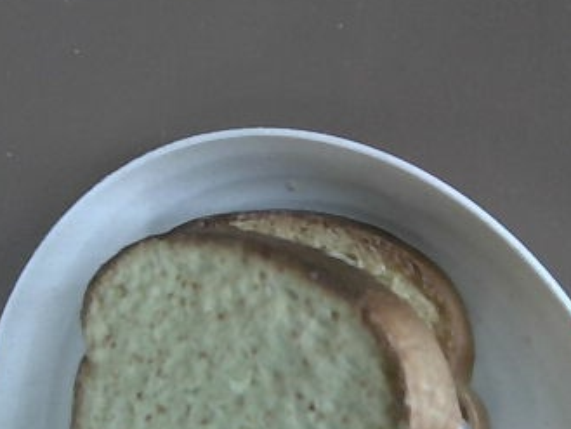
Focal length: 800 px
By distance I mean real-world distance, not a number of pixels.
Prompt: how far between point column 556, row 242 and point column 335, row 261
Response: around 6.2 cm

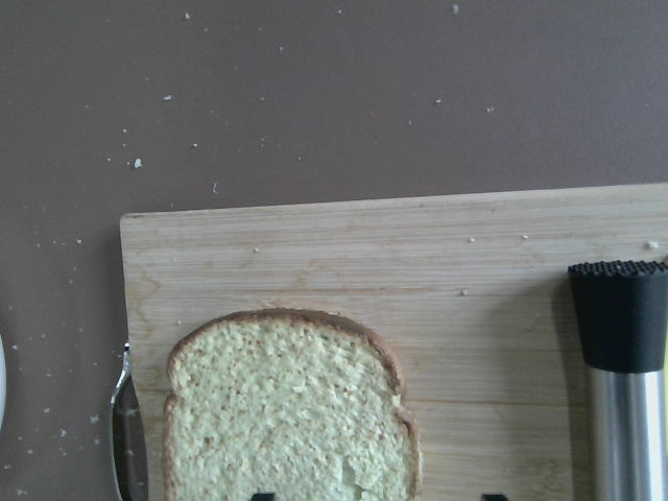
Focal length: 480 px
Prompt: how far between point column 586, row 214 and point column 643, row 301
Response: around 4.3 cm

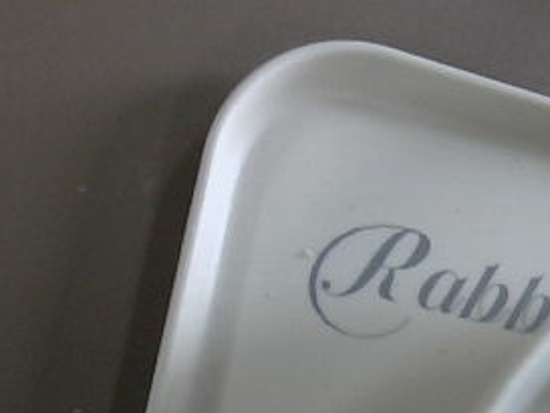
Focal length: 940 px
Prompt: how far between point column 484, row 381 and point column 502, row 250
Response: around 3.2 cm

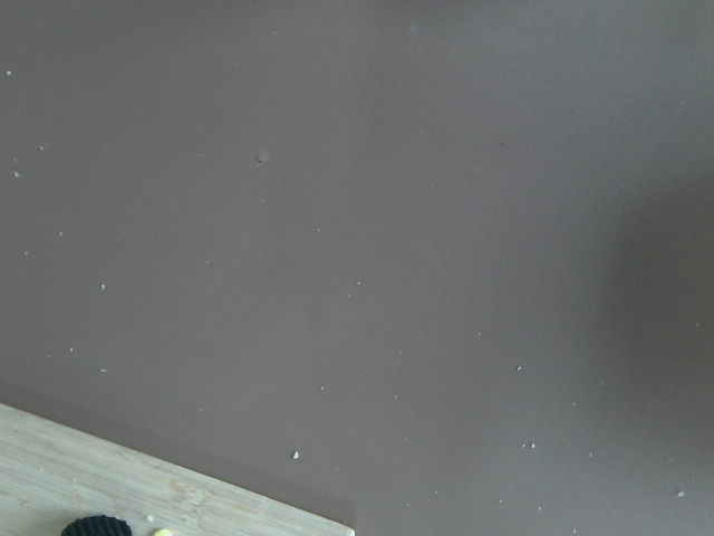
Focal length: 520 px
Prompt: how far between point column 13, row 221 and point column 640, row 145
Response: around 34.2 cm

